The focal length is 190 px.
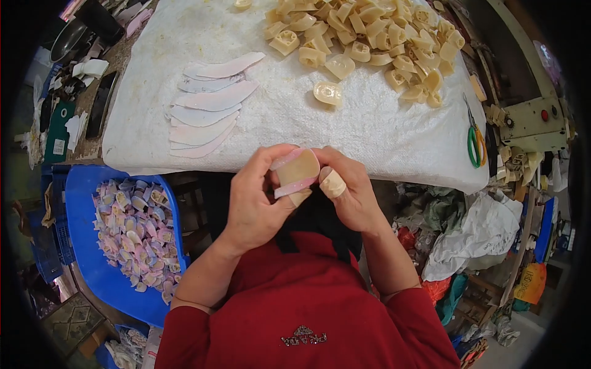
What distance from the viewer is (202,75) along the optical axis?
24.7 cm

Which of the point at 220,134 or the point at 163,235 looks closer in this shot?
the point at 220,134

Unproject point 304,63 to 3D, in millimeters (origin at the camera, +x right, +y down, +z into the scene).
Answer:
(15, -199, 259)

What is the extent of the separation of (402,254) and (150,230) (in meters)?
0.575

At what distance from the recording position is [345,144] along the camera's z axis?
0.273 metres

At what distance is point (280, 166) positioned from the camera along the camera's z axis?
201mm

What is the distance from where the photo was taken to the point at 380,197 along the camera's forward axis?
3.372ft

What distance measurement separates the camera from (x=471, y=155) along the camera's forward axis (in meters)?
0.301

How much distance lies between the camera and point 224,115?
251 millimetres

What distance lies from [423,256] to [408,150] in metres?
0.976

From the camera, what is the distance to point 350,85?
0.900ft

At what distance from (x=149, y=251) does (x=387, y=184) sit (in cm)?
116.6

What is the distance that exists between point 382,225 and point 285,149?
15.0 centimetres

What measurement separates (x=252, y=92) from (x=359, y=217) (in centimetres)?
23.1

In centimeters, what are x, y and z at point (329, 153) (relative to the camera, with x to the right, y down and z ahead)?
(3.5, -3.4, 19.1)

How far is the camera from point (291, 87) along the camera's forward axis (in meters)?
0.265

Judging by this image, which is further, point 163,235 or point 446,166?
point 163,235

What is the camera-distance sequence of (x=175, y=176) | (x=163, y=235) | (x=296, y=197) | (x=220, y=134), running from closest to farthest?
(x=296, y=197) → (x=220, y=134) → (x=163, y=235) → (x=175, y=176)

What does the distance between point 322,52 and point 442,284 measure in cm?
131.1

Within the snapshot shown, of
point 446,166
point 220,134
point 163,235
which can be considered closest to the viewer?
point 220,134

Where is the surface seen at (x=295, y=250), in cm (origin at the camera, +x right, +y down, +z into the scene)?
(0.0, 11.7, 33.1)

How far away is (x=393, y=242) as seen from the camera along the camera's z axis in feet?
0.745
